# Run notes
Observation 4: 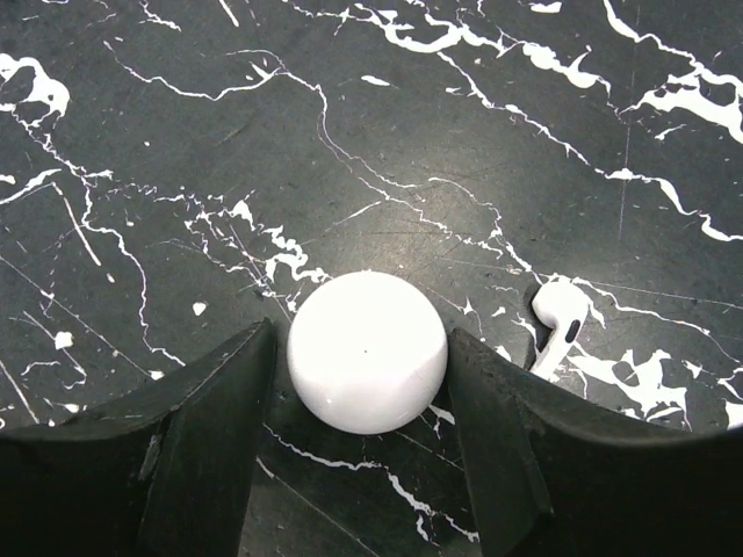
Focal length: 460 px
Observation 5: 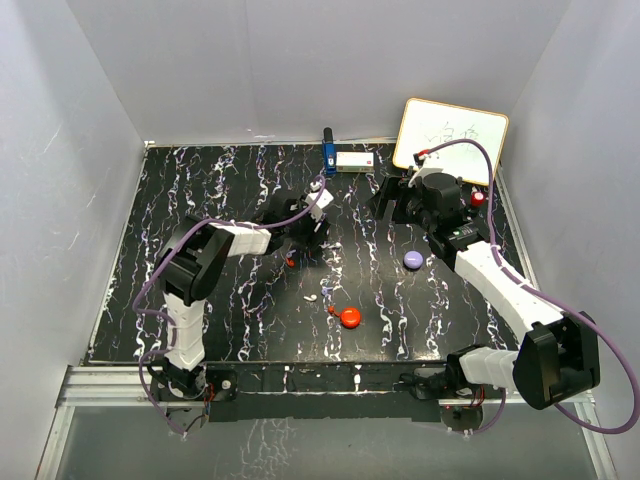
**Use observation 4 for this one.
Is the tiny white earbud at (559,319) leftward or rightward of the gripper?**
Right.

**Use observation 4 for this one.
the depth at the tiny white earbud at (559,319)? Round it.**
14 centimetres.

